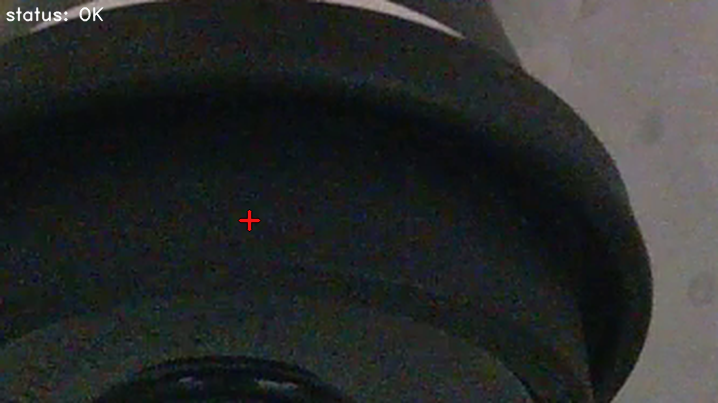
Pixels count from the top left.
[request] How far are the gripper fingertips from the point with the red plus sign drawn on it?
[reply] 3.5 cm
